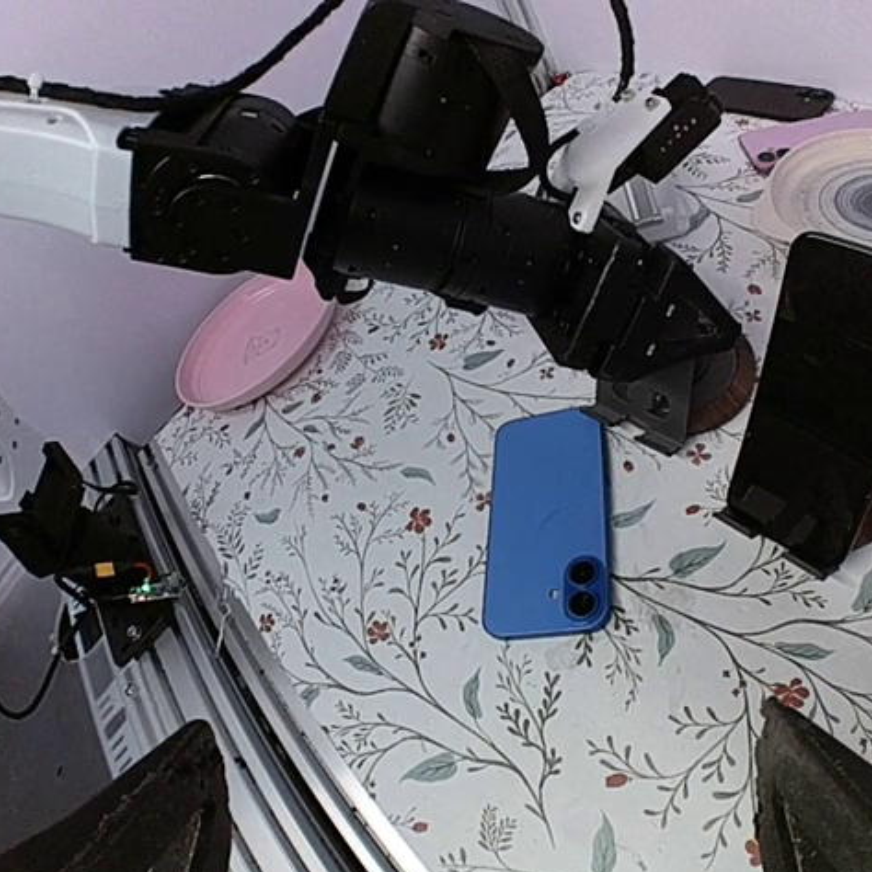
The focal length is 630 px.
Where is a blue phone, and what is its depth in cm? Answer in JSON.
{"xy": [547, 578], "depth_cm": 33.3}
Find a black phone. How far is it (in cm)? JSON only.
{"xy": [858, 304], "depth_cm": 22.7}
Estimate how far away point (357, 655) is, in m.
0.356
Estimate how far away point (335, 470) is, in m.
0.458
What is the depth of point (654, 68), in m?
0.655
